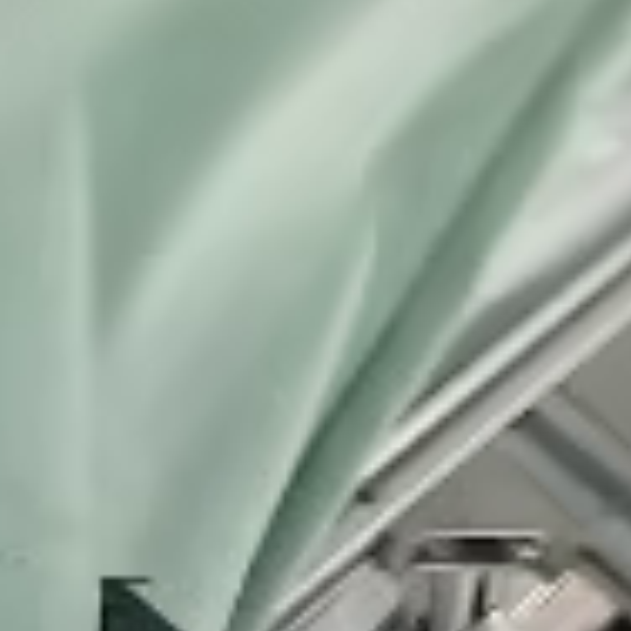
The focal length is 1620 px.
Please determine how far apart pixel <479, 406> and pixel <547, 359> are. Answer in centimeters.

about 1.8 cm

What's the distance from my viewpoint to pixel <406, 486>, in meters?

about 0.335 m

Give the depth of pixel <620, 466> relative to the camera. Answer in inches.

about 13.3 in

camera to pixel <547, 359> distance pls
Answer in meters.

about 0.351 m

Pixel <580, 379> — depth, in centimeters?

about 35.1 cm

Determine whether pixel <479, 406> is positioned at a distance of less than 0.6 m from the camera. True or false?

true

